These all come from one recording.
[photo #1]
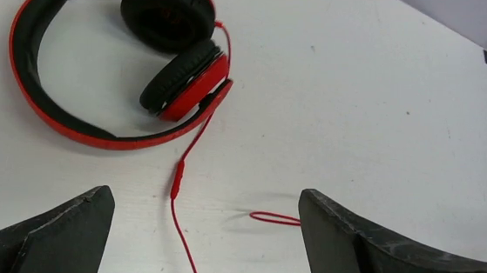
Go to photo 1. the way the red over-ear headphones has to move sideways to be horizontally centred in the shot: right.
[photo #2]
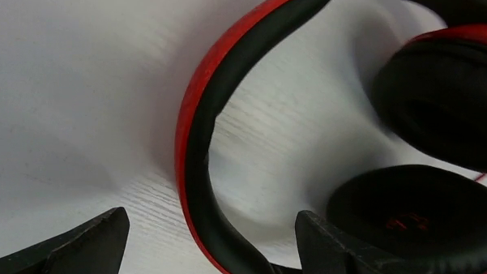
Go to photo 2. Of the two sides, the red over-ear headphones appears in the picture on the right.
